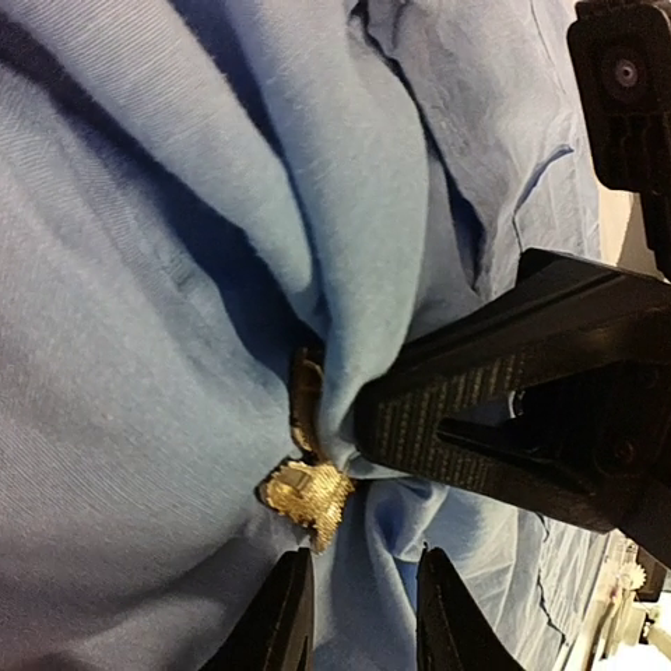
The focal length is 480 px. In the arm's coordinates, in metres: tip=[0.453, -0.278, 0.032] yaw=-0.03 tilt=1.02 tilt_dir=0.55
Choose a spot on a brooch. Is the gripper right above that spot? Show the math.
Brooch: at (305, 495)
Going straight down, the gripper lands at: (318, 559)
Offset right in the image ≈ -0.007 m
Offset up in the image ≈ 0.019 m
Image right, in the arm's axes = (cos(yaw), sin(yaw)) = (cos(-0.03), sin(-0.03)) = (1.000, -0.030)
Image up, in the arm's axes = (-sin(yaw), cos(yaw)) = (0.030, 1.000)
Move = offset right · image right + offset up · image up = -0.007 · (1.000, -0.030) + 0.019 · (0.030, 1.000) = (-0.006, 0.019) m
New position = tip + move = (0.453, -0.278) + (-0.006, 0.019) = (0.447, -0.259) m
Distance to move = √((-0.006)² + 0.019²) = 0.01992 m
Lined up (within 0.02 m)? 0.01992 < 0.02, so yes
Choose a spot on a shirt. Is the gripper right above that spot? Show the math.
Shirt: at (98, 351)
Going straight down, the gripper lands at: (318, 559)
Offset right in the image ≈ -0.048 m
Offset up in the image ≈ 0.049 m
Image right, in the arm's axes = (cos(yaw), sin(yaw)) = (cos(-0.03), sin(-0.03)) = (1.000, -0.030)
Image up, in the arm's axes = (-sin(yaw), cos(yaw)) = (0.030, 1.000)
Move = offset right · image right + offset up · image up = -0.048 · (1.000, -0.030) + 0.049 · (0.030, 1.000) = (-0.047, 0.050) m
New position = tip + move = (0.453, -0.278) + (-0.047, 0.050) = (0.406, -0.228) m
Distance to move = √((-0.047)² + 0.050²) = 0.069 m
Lined up (within 0.02 m)? 0.069 ≥ 0.02, so no
